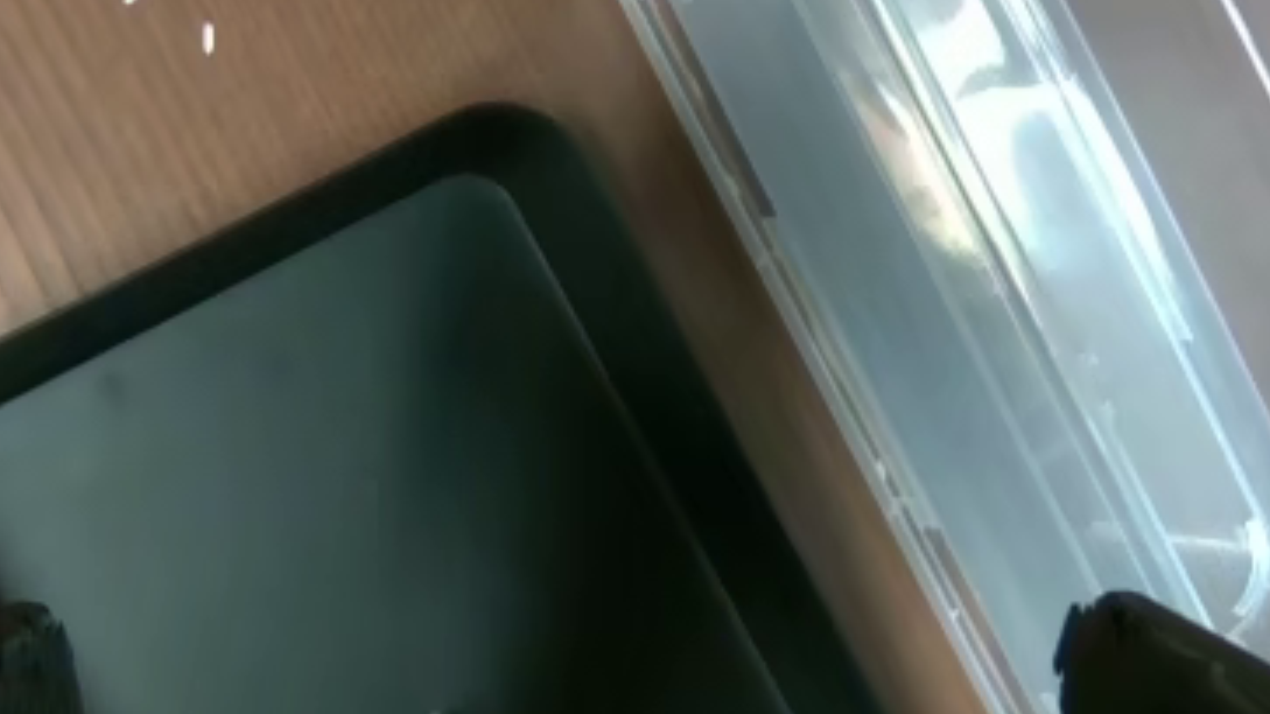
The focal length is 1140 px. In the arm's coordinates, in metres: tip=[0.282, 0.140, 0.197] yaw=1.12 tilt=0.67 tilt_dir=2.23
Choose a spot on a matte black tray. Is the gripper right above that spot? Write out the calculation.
Matte black tray: pixel (348, 467)
Where the gripper would land: (289, 492)
Offset right in the picture ~ 0.015 m
Offset up in the picture ~ 0.006 m
Picture right, in the arm's axes = (cos(yaw), sin(yaw)) = (cos(1.12), sin(1.12)) = (0.436, 0.900)
Picture up, in the arm's axes = (-sin(yaw), cos(yaw)) = (-0.900, 0.436)
Move = offset right * picture right + offset up * picture up = 0.015 * (0.436, 0.900) + 0.006 * (-0.900, 0.436) = (0.001, 0.016) m
Target = tip + move = (0.282, 0.140) + (0.001, 0.016) = (0.283, 0.156) m
Distance to move = sqrt(0.001**2 + 0.016**2) = 0.016 m
Lined up (within 0.02 m)? 0.016 < 0.02, so yes
